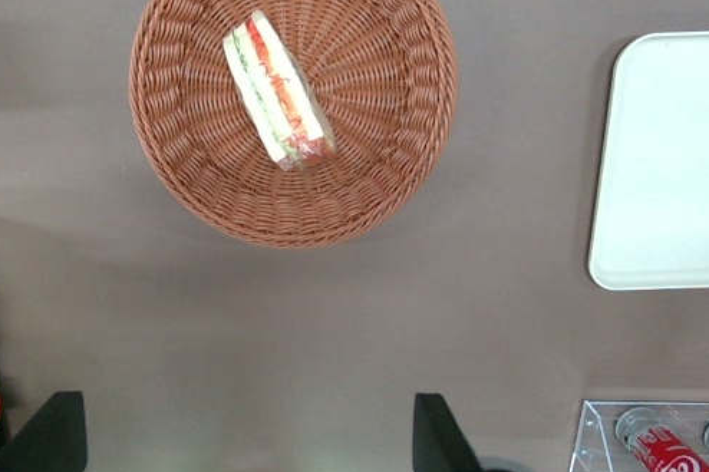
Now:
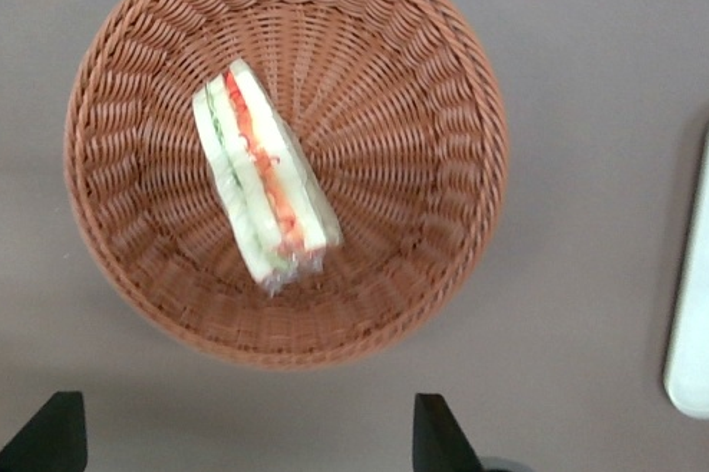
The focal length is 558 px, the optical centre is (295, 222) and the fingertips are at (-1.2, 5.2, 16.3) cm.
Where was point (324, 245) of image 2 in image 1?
[322, 138]
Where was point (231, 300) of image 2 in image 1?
[252, 198]
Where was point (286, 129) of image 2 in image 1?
[294, 60]
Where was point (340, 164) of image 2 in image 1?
[334, 91]
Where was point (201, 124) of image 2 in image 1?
[231, 58]
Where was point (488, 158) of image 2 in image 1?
[442, 82]
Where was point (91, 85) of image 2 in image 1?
[149, 29]
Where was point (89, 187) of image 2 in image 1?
[147, 108]
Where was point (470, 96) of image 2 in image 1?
[428, 36]
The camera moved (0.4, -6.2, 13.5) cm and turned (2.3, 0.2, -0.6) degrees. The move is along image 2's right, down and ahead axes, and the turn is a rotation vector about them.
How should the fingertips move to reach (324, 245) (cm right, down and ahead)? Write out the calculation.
Same point in image 1: (322, 138)
Lens distortion: small
With the camera's turn undone = (322, 138) rotated by (-2.3, -0.2, 0.6) degrees = (321, 161)
Disparity in y = 161 - 245 = -84 px
Pixels from centre = 161 - 222 = -61 px
Depth = (focal length · move down - pixels from centre · move ahead) / disparity = (558 · (-6.2) - (-61) · 13.5) / (-84) = (-3459.6 - (-823.5)) / (-84) = -2636.1 / (-84) = 31.4 cm
Right of the camera = (x - centre x) · depth / focal length = (324 - 295) · 31.4 / 558 = 1.6 cm
Down from the camera = (y - centre y) · depth / focal length = (245 - 222) · 31.4 / 558 = 1.3 cm
Offset = (right, down, depth) - fingertips = (1.6, 1.3, 31.4) - (-1.2, 5.2, 16.3) = (2.8, -3.9, 15.1) cm
Between the fingers? no
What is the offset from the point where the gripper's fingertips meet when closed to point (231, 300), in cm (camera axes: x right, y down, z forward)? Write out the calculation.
Same point in image 1: (252, 198)
Lens distortion: small
With the camera's turn undone = (252, 198) rotated by (-2.3, -0.2, 0.6) degrees = (250, 220)
Disparity in y = 220 - 300 = -80 px
Pixels from centre = 220 - 222 = -2 px
Depth = (focal length · move down - pixels from centre · move ahead) / disparity = (558 · (-6.2) - (-2) · 13.5) / (-80) = (-3459.6 - (-27)) / (-80) = -3432.6 / (-80) = 42.9 cm
Right of the camera = (x - centre x) · depth / focal length = (231 - 295) · 42.9 / 558 = -4.9 cm
Down from the camera = (y - centre y) · depth / focal length = (300 - 222) · 42.9 / 558 = 6.0 cm
Offset = (right, down, depth) - fingertips = (-4.9, 6.0, 42.9) - (-1.2, 5.2, 16.3) = (-3.7, 0.8, 26.6) cm
Between the fingers? no
